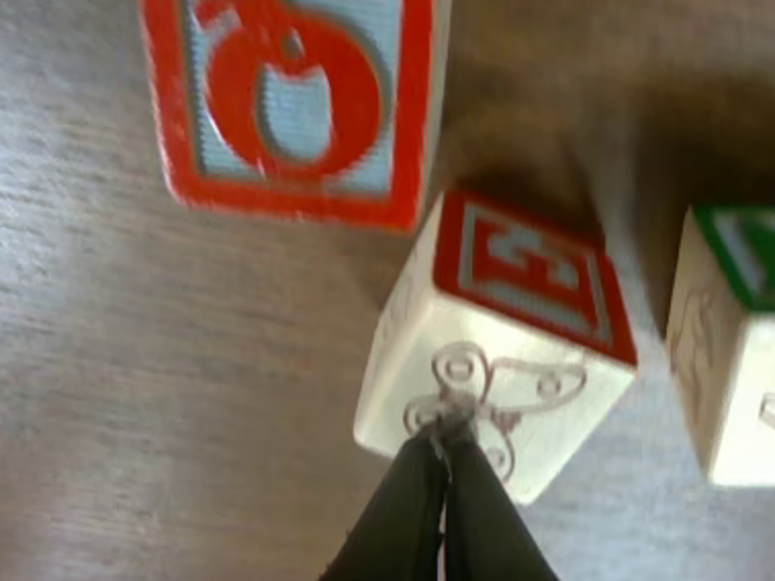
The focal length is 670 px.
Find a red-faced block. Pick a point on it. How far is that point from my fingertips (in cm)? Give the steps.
Where the fingertips would meet: at (436, 473), depth ≈ 9.5 cm
Red-faced block: at (295, 5), depth ≈ 6.5 cm
Ahead = object depth - fingertip depth = 6.5 - 9.5 = -3.0 cm
Right of the fingertips ≈ -1.4 cm
Down from the fingertips ≈ -5.7 cm
Distance = √(ahead² + right² + down²) = √((-3.0)² + (-1.4)² + (-5.7)²) = 6.6 cm
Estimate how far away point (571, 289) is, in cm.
9.8
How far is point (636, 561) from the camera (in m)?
0.15
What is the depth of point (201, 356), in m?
0.13
